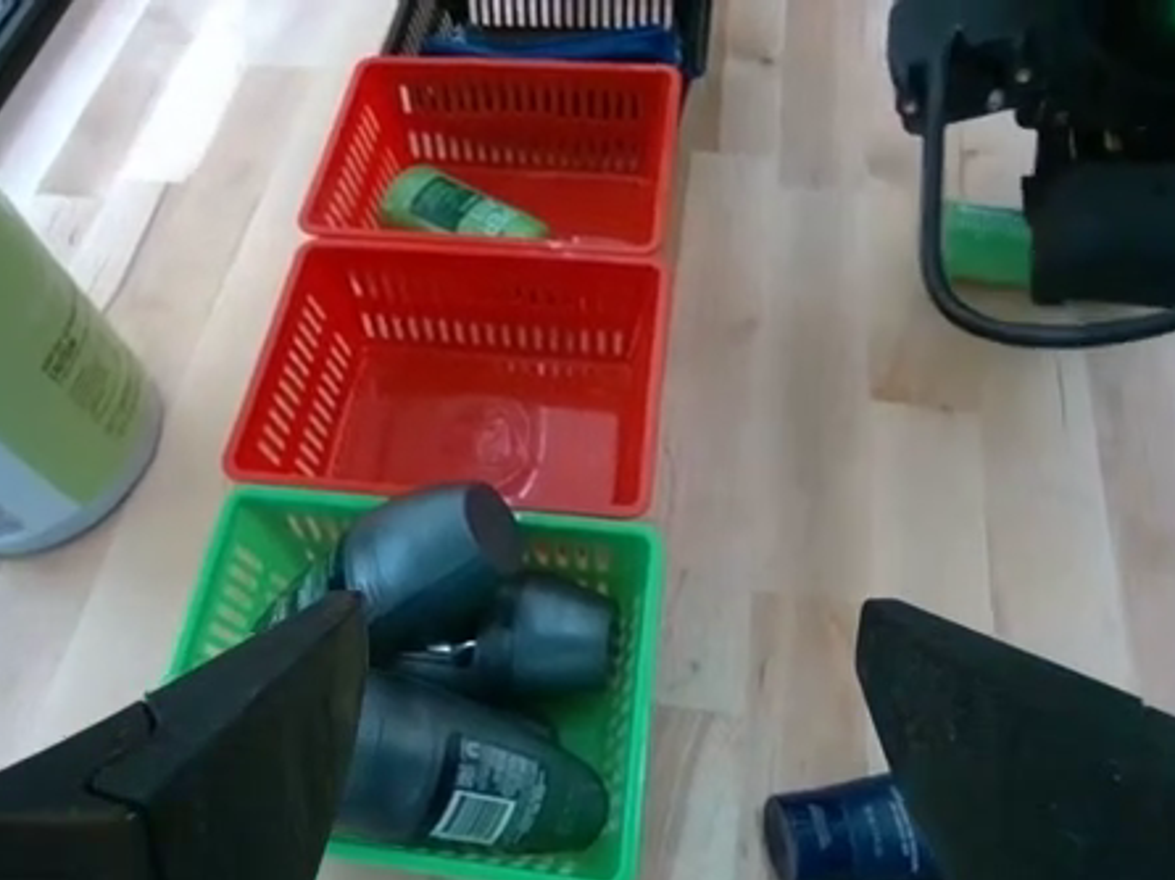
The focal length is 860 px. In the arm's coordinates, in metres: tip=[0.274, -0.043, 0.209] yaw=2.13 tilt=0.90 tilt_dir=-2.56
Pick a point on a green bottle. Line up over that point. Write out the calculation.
Green bottle: pixel (433, 206)
Spot straight below the gripper: (587, 852)
Gap right in the picture ≈ -0.063 m
Gap up in the picture ≈ 0.273 m
Picture right, in the arm's axes = (cos(yaw), sin(yaw)) = (cos(2.13), sin(2.13)) = (-0.531, 0.848)
Picture up, in the arm's axes = (-sin(yaw), cos(yaw)) = (-0.848, -0.531)
Move = gap right × picture right + gap up × picture up = -0.063 × (-0.531, 0.848) + 0.273 × (-0.848, -0.531) = (-0.198, -0.198) m
New position = tip + move = (0.274, -0.043) + (-0.198, -0.198) = (0.076, -0.241) m
Length of the move = √((-0.198)² + (-0.198)²) = 0.280 m
Lined up before the move (within 0.02 m)? 0.280 ≥ 0.02, so no
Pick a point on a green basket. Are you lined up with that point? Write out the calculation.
Green basket: pixel (280, 525)
Spot straight below the gripper: (587, 852)
Gap right in the picture ≈ -0.109 m
Gap up in the picture ≈ 0.109 m
Picture right, in the arm's axes = (cos(yaw), sin(yaw)) = (cos(2.13), sin(2.13)) = (-0.531, 0.848)
Picture up, in the arm's axes = (-sin(yaw), cos(yaw)) = (-0.848, -0.531)
Move = gap right × picture right + gap up × picture up = -0.109 × (-0.531, 0.848) + 0.109 × (-0.848, -0.531) = (-0.035, -0.150) m
New position = tip + move = (0.274, -0.043) + (-0.035, -0.150) = (0.239, -0.193) m
Length of the move = √((-0.035)² + (-0.150)²) = 0.154 m
Lined up (within 0.02 m)? 0.154 ≥ 0.02, so no
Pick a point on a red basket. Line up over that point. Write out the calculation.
Red basket: pixel (462, 367)
Spot straight below the gripper: (587, 852)
Gap right in the picture ≈ -0.049 m
Gap up in the picture ≈ 0.204 m
Picture right, in the arm's axes = (cos(yaw), sin(yaw)) = (cos(2.13), sin(2.13)) = (-0.531, 0.848)
Picture up, in the arm's axes = (-sin(yaw), cos(yaw)) = (-0.848, -0.531)
Move = gap right × picture right + gap up × picture up = -0.049 × (-0.531, 0.848) + 0.204 × (-0.848, -0.531) = (-0.147, -0.150) m
New position = tip + move = (0.274, -0.043) + (-0.147, -0.150) = (0.127, -0.193) m
Length of the move = √((-0.147)² + (-0.150)²) = 0.210 m
Lined up before the move (within 0.02 m)? 0.210 ≥ 0.02, so no
